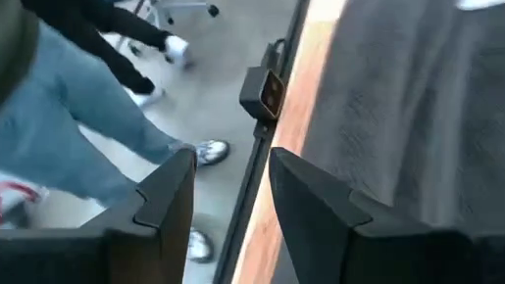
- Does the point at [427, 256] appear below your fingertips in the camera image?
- Yes.
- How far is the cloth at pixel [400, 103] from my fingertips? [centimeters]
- About 23.5 cm.
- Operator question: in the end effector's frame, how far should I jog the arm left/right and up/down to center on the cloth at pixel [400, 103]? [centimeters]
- Right by 16.1 cm; down by 3.7 cm.
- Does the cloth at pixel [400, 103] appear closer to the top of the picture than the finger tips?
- Yes.
